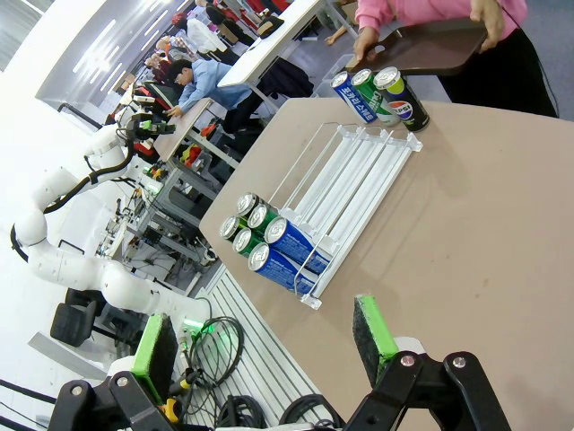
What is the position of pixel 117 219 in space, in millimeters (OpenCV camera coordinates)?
(-1507, -35, 2617)

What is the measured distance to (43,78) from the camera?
300.3cm

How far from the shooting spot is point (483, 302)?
376 mm

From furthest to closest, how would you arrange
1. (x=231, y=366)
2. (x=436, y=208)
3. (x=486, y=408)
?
(x=231, y=366) > (x=436, y=208) > (x=486, y=408)

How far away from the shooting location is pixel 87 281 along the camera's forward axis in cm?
85.8

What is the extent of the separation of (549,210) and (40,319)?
3794 millimetres

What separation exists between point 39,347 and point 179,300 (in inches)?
22.96

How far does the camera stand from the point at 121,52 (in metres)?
3.76

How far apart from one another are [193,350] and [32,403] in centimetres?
223.0

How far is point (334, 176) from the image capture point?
0.73m

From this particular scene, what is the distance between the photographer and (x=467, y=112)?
1.787ft

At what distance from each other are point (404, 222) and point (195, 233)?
2678mm

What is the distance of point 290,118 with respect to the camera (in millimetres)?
1082

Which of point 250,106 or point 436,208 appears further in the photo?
point 250,106

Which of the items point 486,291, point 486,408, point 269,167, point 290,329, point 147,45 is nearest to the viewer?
point 486,408

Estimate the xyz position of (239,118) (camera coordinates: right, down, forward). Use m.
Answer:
(-0.451, -0.989, 2.962)

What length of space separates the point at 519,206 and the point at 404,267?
20.9 centimetres

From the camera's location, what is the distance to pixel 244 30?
361.0 centimetres

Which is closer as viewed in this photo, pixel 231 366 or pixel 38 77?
pixel 231 366

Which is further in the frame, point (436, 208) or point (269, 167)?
point (269, 167)

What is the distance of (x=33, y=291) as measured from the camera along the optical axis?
2681 millimetres

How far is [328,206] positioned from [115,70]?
4.52 meters

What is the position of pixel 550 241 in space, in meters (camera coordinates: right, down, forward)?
(0.354, 0.025, 0.337)
